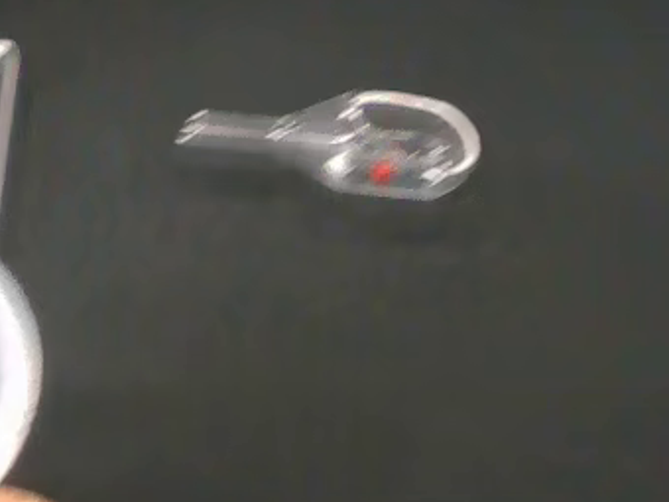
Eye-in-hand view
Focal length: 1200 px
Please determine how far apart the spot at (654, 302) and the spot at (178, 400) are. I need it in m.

0.17

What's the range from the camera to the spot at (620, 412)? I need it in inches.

15

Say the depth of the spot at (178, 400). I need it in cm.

38

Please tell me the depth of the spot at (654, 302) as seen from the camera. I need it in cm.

42

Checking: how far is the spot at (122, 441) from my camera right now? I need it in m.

0.37

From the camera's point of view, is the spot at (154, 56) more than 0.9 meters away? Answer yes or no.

No

